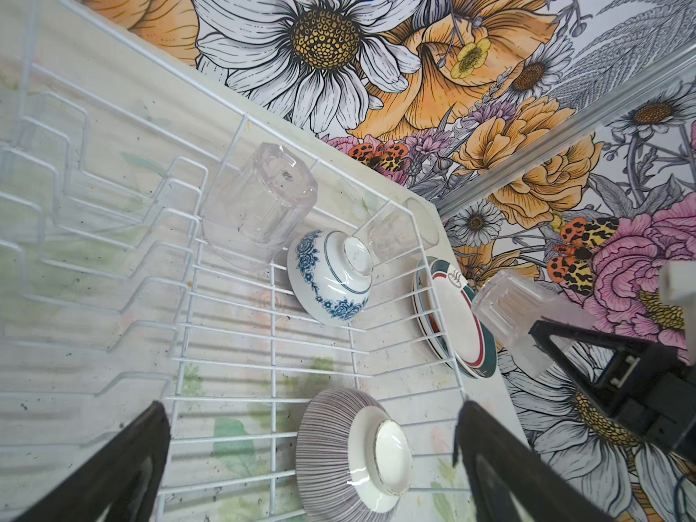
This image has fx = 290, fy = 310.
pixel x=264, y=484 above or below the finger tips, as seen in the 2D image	below
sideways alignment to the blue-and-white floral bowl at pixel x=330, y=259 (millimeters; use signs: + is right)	+19
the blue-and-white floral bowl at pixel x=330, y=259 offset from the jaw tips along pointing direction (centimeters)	21.4
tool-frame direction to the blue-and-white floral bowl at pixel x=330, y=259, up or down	down
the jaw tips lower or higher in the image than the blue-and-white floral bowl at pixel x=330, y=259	lower
